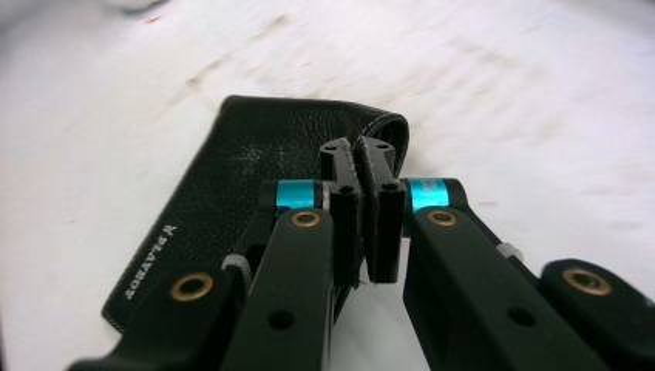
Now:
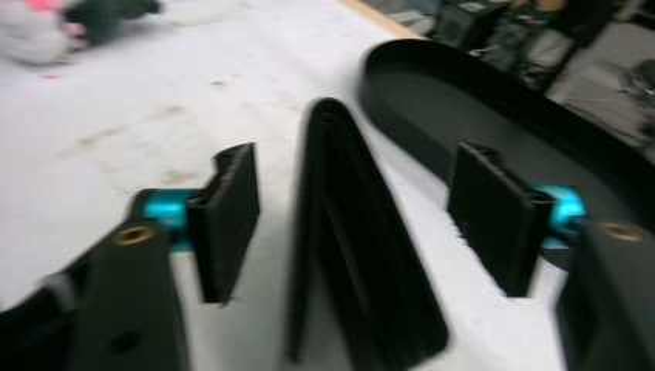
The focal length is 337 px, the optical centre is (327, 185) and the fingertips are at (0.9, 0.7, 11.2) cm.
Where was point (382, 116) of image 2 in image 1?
out of view
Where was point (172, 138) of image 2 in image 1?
[282, 56]
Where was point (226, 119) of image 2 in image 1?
[343, 18]
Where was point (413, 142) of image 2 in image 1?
out of view
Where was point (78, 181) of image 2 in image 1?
[192, 127]
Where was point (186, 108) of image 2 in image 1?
[292, 16]
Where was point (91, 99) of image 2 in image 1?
[192, 33]
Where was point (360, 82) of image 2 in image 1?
out of view
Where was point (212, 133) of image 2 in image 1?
[328, 39]
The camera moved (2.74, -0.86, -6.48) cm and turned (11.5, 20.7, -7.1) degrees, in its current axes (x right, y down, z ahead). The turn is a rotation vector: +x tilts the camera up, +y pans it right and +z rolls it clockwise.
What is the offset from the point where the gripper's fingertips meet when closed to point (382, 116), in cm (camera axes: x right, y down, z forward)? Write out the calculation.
Match in image 1: out of view, so can't triangulate
Depth by eye ≈ 28.8 cm
Right of the camera = (x − centre x) × depth ÷ focal length = (382 − 327) × 28.8 ÷ 337 = 4.7 cm
Down from the camera = (y − centre y) × depth ÷ focal length = (116 − 185) × 28.8 ÷ 337 = -5.9 cm
From the fingertips = (right, down, depth) − fingertips = (4.7, -5.9, 28.8) − (0.9, 0.7, 11.2) = (3.8, -6.6, 17.6) cm
Between the fingers? no
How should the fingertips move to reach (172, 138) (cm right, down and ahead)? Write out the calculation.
Match in image 1: (282, 56)
Lens distortion: small
Without the rotation = (282, 56) rotated by (-11.5, -20.7, 7.1) degrees = (167, 107)
Parallax in y = 107 − 138 = -31 px
Pixels from centre = 107 − 185 = -78 px
Depth = (focal length × move down − pixels from centre × move ahead) ÷ parallax = (337 × (-0.86) − (-78) × (-6.48)) ÷ (-31) = (-289.82 − 505.44) ÷ (-31) = -795.26 ÷ (-31) = 25.7 cm
Right of the camera = (x − centre x) × depth ÷ focal length = (172 − 327) × 25.7 ÷ 337 = -11.8 cm
Down from the camera = (y − centre y) × depth ÷ focal length = (138 − 185) × 25.7 ÷ 337 = -3.6 cm
From the fingertips = (right, down, depth) − fingertips = (-11.8, -3.6, 25.7) − (0.9, 0.7, 11.2) = (-12.7, -4.3, 14.5) cm
Between the fingers? no
